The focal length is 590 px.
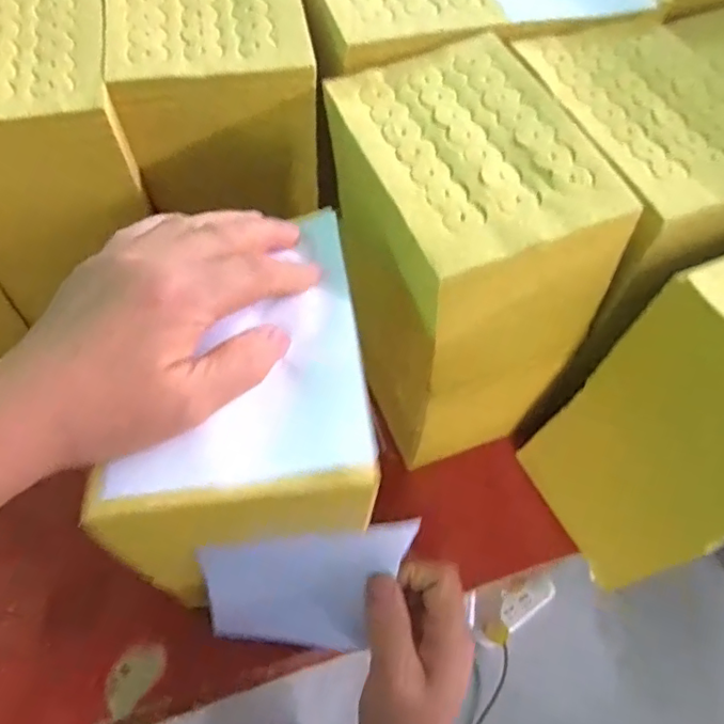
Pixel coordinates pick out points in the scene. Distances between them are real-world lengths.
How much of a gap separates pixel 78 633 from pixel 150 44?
14.74 inches

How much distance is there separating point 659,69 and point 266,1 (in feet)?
0.817

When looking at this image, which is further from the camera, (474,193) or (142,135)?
(142,135)

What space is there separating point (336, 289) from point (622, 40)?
268 millimetres

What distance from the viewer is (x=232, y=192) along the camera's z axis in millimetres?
421

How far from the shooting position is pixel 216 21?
35.9 centimetres

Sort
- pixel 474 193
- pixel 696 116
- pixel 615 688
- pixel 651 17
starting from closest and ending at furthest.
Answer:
pixel 474 193, pixel 696 116, pixel 651 17, pixel 615 688

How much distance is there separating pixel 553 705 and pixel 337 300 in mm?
1226

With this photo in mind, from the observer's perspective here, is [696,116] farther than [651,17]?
No

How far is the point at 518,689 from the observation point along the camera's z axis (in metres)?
1.255

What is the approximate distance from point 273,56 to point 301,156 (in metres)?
0.068

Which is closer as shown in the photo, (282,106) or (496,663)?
(282,106)

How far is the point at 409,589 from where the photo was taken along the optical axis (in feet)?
1.180

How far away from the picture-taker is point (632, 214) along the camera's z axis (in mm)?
294

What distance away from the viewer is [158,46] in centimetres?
34.5

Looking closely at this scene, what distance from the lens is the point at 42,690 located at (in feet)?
1.241

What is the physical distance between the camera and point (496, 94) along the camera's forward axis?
0.344m

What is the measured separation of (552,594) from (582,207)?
45.69 inches

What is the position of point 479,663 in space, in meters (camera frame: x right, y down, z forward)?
(0.238, 0.608, 1.197)

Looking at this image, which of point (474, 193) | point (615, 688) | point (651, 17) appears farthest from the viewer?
point (615, 688)

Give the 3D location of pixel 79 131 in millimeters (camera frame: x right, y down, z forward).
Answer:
(-157, -128, 330)

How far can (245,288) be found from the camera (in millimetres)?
261

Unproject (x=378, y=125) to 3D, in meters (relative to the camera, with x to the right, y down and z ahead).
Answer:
(0.009, -0.134, 0.337)
